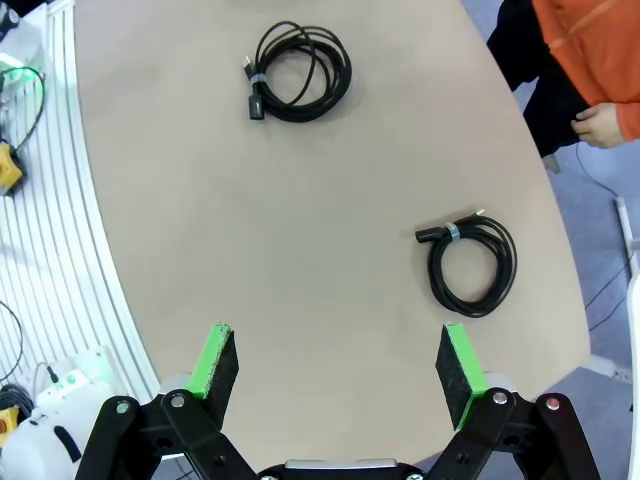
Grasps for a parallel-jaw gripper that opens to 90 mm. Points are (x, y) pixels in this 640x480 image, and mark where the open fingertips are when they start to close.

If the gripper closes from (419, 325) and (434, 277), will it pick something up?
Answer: No

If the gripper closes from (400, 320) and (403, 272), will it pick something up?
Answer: No

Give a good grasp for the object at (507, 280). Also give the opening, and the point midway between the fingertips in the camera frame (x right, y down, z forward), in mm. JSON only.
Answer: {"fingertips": [[485, 264], [522, 250]], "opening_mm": 65, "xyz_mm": [245, 13, 447]}

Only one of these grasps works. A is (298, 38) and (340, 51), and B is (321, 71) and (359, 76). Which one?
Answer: B

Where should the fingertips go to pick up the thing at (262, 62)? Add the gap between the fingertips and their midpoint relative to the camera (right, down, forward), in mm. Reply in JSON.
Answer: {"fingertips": [[299, 67], [322, 67]], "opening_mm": 30, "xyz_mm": [-13, -235, 439]}

